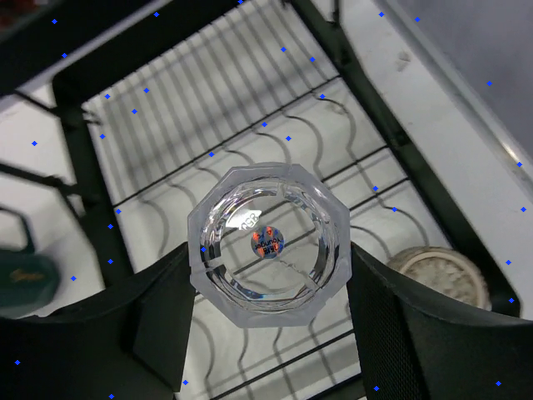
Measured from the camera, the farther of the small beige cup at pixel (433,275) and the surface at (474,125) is the surface at (474,125).
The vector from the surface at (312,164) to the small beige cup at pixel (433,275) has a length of 146 mm.
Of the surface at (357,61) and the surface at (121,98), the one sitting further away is the surface at (121,98).
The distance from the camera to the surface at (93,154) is 364 mm.
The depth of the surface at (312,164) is 318 mm.
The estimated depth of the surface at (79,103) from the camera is 374 mm.
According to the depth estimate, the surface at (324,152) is 317 mm from the camera.
